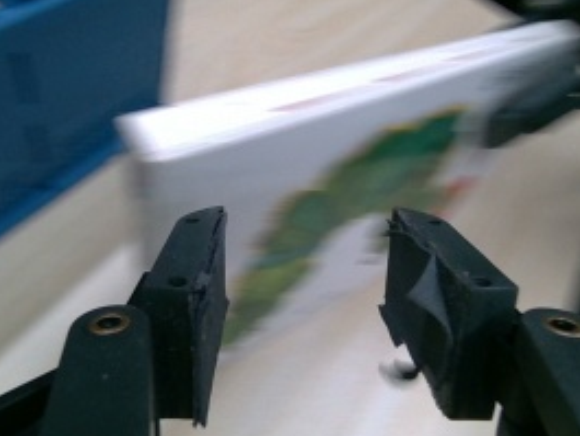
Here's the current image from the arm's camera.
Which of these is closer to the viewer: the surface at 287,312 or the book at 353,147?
Closer: the book at 353,147
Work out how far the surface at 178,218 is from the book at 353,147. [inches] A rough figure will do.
Straight line: 3 in.
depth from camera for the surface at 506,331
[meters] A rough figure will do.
It's roughly 0.08 m from the lens.
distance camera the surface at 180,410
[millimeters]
Its depth is about 77 mm.
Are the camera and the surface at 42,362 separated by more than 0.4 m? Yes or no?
no
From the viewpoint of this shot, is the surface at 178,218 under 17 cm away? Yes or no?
yes
